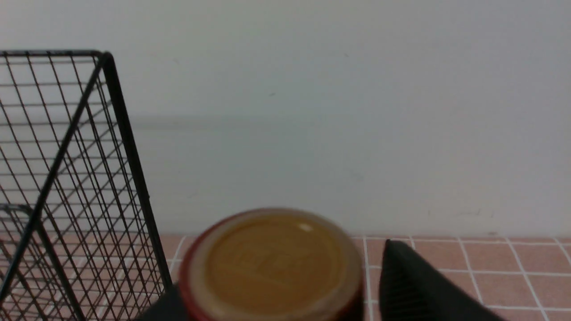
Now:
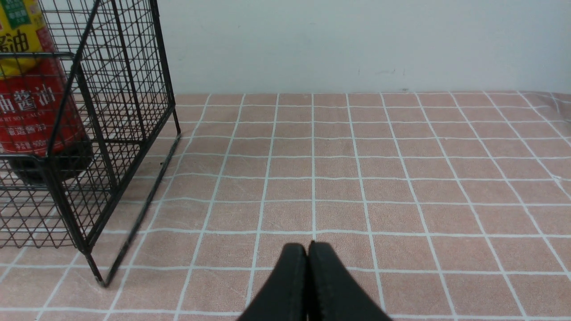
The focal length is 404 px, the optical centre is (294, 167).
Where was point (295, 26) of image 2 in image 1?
[344, 162]
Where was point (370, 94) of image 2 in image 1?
[445, 241]
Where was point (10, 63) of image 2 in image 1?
out of view
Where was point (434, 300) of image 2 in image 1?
out of view
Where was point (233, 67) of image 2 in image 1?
[261, 206]
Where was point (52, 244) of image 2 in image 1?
out of view
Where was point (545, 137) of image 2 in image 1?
out of view
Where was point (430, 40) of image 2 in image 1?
[532, 179]
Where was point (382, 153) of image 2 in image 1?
out of view
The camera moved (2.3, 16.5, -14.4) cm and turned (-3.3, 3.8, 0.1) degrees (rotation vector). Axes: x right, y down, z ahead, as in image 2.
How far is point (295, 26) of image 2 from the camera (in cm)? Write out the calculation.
Same point in image 1: (344, 162)
Lens distortion: small
Without the rotation = (344, 162) rotated by (3.3, -3.8, -0.1) degrees = (317, 139)
Shift in y = 139 − 26 = 113 px
Pixels from centre = 139 − 167 = -28 px
Depth = (focal length × move down − pixels from centre × move ahead) / shift = (404 × 16.5 − (-28) × (-14.4)) / 113 = (6666 − 403.2) / 113 = 6262.8 / 113 = 55.4 cm
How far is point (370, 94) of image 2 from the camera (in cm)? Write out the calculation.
Same point in image 1: (445, 241)
Lens distortion: small
Without the rotation = (445, 241) rotated by (3.3, -3.8, -0.1) degrees = (414, 216)
Shift in y = 216 − 94 = 122 px
Pixels from centre = 216 − 167 = 49 px
Depth = (focal length × move down − pixels from centre × move ahead) / shift = (404 × 16.5 − 49 × (-14.4)) / 122 = (6666 − (-705.6)) / 122 = 7371.6 / 122 = 60.4 cm
